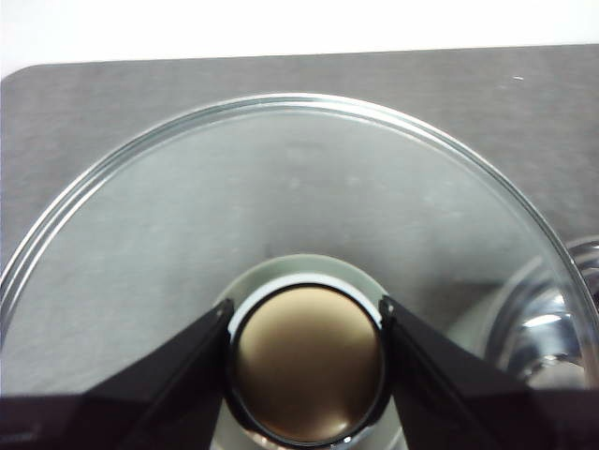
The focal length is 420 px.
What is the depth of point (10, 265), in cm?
15.4
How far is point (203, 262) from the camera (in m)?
0.430
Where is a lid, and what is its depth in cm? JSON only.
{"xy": [246, 182], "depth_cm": 48.0}
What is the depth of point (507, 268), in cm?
41.7
